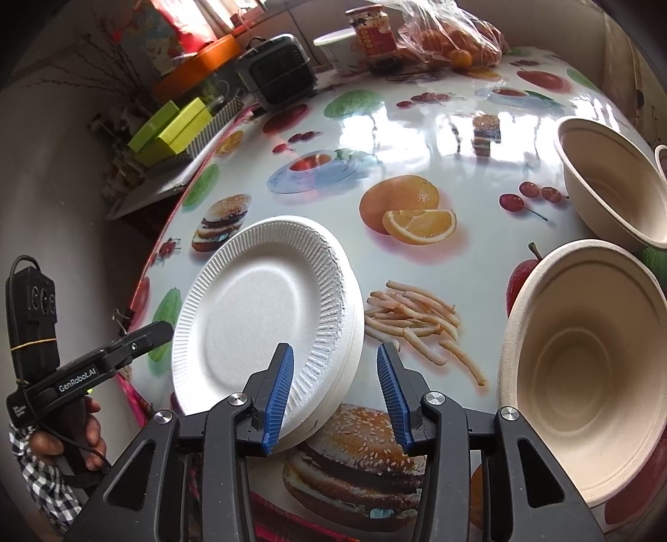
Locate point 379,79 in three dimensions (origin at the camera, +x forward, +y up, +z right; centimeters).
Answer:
(31.3, 32.9, 7.5)

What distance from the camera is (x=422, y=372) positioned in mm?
134

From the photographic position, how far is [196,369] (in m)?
0.185

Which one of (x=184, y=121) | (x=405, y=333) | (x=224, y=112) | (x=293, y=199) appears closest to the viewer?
(x=405, y=333)

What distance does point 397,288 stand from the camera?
0.532ft

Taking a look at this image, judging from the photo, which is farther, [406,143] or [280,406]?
[406,143]

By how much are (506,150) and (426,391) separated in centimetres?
22.3

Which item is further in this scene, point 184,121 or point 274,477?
point 184,121

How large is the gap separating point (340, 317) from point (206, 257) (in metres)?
0.202

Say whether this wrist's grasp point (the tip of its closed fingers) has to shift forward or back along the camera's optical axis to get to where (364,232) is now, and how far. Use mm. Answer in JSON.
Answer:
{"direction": "forward", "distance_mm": 62}

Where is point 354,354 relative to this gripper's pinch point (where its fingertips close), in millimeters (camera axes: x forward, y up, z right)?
(10, -3, 11)

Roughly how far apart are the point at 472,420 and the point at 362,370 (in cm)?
8.8

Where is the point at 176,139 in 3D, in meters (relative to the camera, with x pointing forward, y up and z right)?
(0.447, 0.334, -0.363)

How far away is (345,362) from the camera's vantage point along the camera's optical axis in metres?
0.136

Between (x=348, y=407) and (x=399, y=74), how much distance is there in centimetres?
45.5

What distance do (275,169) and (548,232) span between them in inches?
11.37

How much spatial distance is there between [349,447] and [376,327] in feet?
0.251

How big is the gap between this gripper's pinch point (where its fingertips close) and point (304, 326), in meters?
0.035

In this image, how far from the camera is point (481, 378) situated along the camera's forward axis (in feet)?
0.390

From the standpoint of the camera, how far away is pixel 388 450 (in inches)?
4.75

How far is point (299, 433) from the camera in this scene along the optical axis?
0.409 ft

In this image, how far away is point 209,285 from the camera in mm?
216

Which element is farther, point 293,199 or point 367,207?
point 293,199

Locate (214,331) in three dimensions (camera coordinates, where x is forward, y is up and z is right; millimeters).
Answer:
(197, -40, -100)

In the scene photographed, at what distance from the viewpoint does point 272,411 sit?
2.84 inches

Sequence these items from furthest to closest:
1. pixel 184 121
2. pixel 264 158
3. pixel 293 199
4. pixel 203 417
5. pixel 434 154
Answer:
1. pixel 184 121
2. pixel 264 158
3. pixel 293 199
4. pixel 434 154
5. pixel 203 417

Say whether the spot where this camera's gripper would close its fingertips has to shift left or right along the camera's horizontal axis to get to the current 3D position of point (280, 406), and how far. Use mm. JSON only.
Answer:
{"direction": "left", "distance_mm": 19}
